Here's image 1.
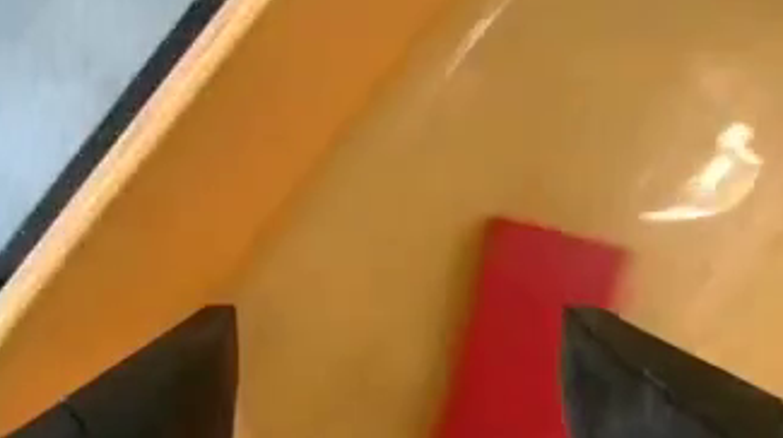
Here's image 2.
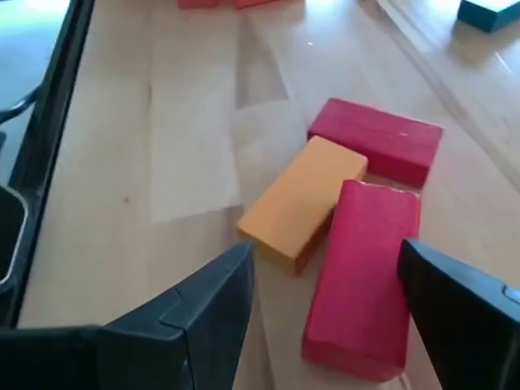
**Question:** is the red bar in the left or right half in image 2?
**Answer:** Right

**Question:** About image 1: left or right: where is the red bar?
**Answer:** Right

